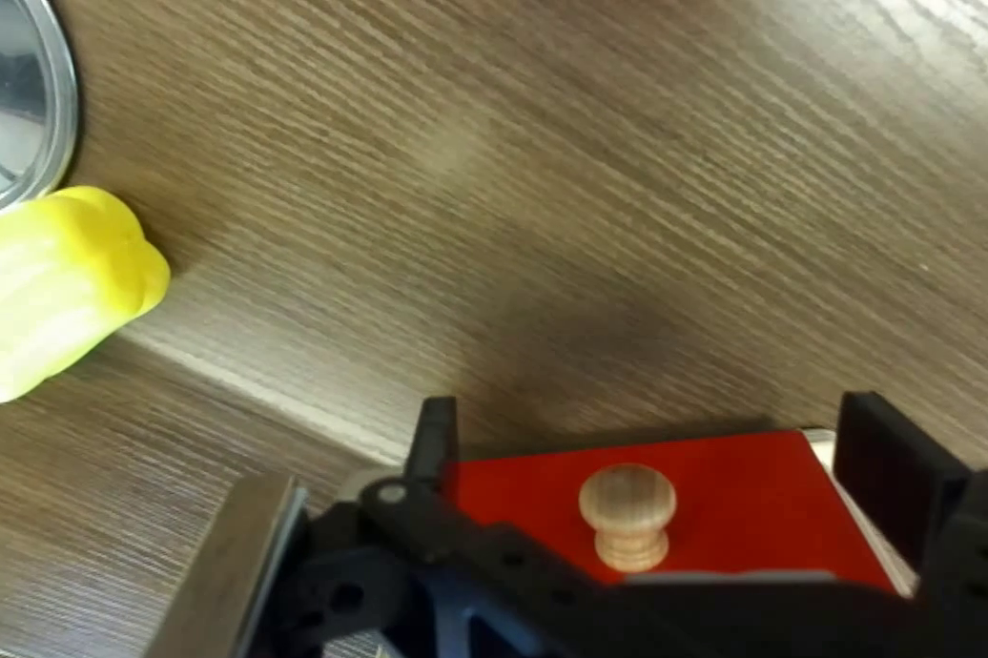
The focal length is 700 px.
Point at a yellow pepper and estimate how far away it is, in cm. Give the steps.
Location: (47, 275)
Edge pixels: (1, 215), (66, 368)
Size in the image = √((66 − 1)² + (368 − 215)²) = 166 px
Actual size ≈ 4.2 cm
Depth = focal length × actual size ÷ size in the image = 700 × 4.2 ÷ 166 = 17.7 cm
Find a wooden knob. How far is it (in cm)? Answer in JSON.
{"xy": [627, 546], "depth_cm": 17.0}
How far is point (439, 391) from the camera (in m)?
0.229
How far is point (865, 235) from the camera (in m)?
0.202
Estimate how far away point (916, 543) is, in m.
0.126
